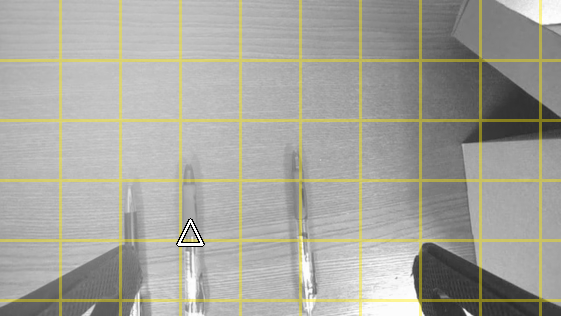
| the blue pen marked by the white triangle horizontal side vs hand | left |
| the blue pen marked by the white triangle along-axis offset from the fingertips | 4.2 inches |
